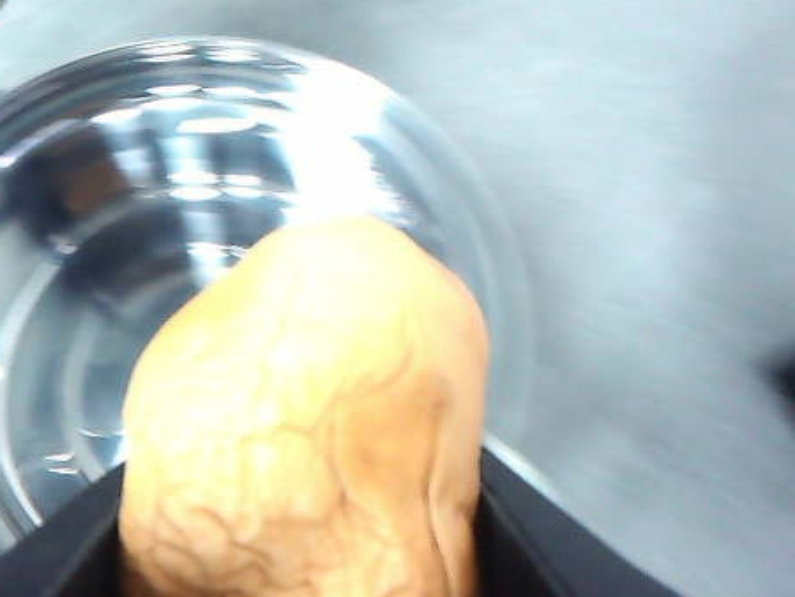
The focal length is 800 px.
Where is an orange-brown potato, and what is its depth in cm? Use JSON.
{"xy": [304, 408], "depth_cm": 9.3}
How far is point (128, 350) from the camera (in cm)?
39.0
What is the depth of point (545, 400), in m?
0.41
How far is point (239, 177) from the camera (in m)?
0.36
